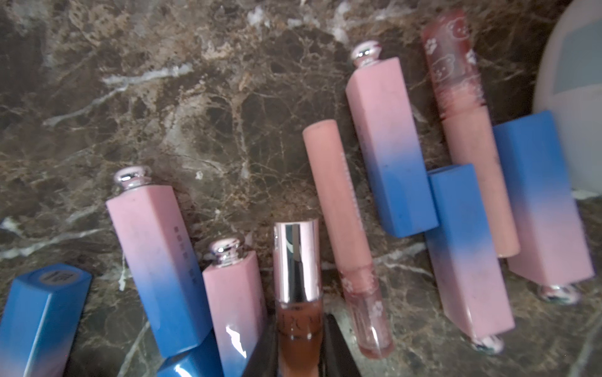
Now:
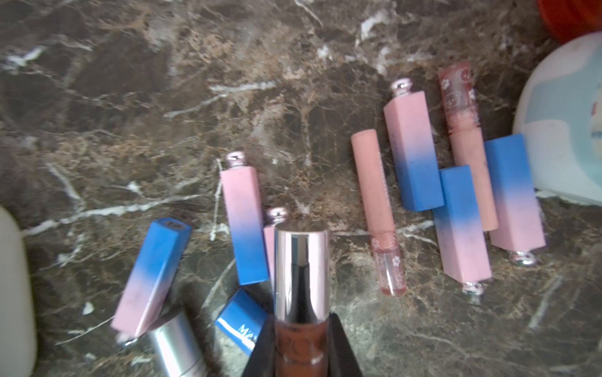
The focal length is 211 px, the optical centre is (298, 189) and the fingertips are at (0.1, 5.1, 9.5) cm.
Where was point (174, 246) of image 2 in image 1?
[49, 311]
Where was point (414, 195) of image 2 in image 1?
[393, 215]
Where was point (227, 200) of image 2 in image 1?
[122, 238]
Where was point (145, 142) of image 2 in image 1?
[20, 162]
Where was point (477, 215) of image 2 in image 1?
[488, 237]
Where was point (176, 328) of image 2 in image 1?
out of view
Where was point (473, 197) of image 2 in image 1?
[481, 210]
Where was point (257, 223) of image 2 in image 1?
[170, 268]
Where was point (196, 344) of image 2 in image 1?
out of view
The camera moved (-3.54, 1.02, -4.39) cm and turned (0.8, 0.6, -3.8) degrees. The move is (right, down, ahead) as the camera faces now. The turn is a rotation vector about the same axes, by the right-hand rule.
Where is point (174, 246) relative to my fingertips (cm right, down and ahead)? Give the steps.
Same point in image 1: (49, 311)
Lens distortion: small
Corrected for the turn = (49, 311) rotated by (-0.8, -0.6, 3.8) degrees = (34, 299)
Shift in x = 34 - 174 = -140 px
Pixels from centre = 34 - 298 = -264 px
Depth = (focal length * move right - pixels from centre * move ahead) / shift = (211 * (-3.54) - (-264) * (-4.39)) / (-140) = (-746.94 - 1158.96) / (-140) = -1905.9 / (-140) = 13.6 cm
Right of the camera ≈ -8.0 cm
Down from the camera ≈ 3.4 cm
From the fingertips = (right, down, depth) - fingertips = (-8.0, 3.4, 13.6) - (0.1, 5.1, 9.5) = (-8.1, -1.7, 4.1) cm
Between the fingers? no
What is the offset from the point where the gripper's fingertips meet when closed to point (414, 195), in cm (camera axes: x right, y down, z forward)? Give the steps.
Same point in image 1: (393, 215)
Lens distortion: small
Corrected for the turn = (393, 215) rotated by (-0.8, -0.6, 3.8) degrees = (389, 224)
Shift in y = 224 - 195 = 29 px
Pixels from centre = 224 - 189 = 35 px
Depth = (focal length * move down - pixels from centre * move ahead) / shift = (211 * 1.02 - 35 * (-4.39)) / 29 = (215.22 - (-153.65)) / 29 = 368.87 / 29 = 12.7 cm
Right of the camera = (x - centre x) * depth / focal length = (414 - 298) * 12.7 / 211 = 7.0 cm
Down from the camera = (y - centre y) * depth / focal length = (195 - 189) * 12.7 / 211 = 0.4 cm
From the fingertips = (right, down, depth) - fingertips = (7.0, 0.4, 12.7) - (0.1, 5.1, 9.5) = (6.9, -4.7, 3.2) cm
Between the fingers? no
